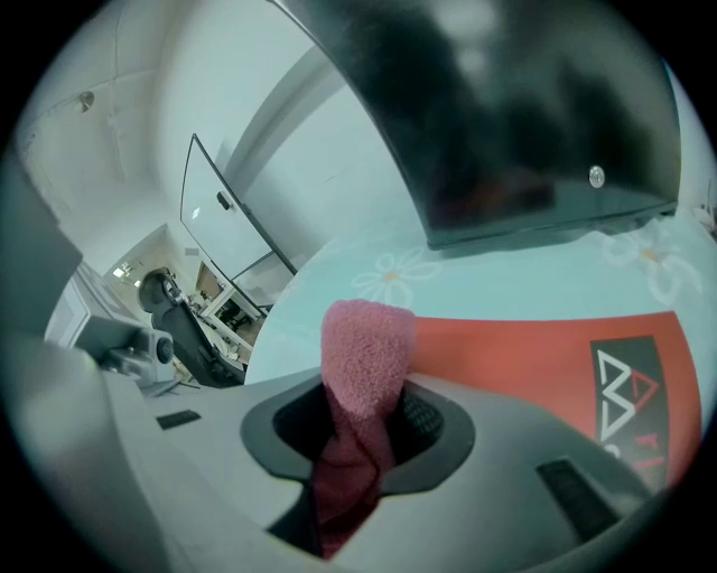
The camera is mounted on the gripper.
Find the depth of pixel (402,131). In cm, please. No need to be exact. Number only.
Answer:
13
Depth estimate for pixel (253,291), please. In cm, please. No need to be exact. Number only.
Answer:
220
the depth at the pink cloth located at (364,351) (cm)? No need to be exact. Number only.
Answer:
7
